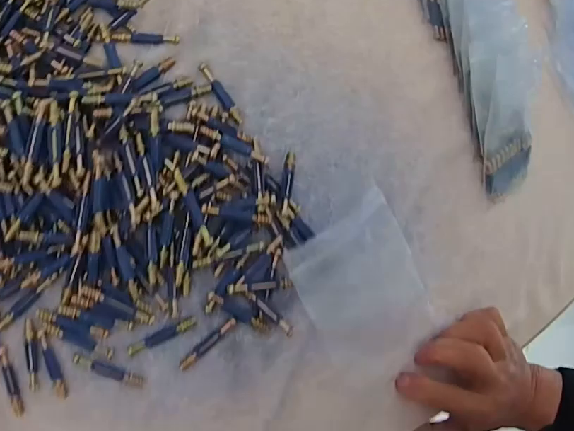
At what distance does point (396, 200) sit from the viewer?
27.7 centimetres

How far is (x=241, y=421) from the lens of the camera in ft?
0.756

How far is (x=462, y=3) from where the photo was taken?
0.858 ft

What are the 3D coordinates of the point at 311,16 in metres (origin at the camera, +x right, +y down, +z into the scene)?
(0.021, -0.129, 0.267)

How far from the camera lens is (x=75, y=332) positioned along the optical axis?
20.0 centimetres

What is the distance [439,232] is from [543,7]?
294mm

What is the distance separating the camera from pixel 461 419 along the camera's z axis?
0.278 meters

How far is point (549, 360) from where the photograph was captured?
14.03 inches

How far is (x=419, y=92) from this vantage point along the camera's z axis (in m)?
0.295

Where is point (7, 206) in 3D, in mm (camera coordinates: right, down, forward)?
(-134, -2, 179)

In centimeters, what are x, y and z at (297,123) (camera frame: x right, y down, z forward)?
(0.7, -5.5, 25.7)

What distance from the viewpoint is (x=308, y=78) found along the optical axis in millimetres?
261

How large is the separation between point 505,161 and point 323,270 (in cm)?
18.2

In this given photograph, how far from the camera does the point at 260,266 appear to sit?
9.48 inches

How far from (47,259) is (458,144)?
11.11 inches
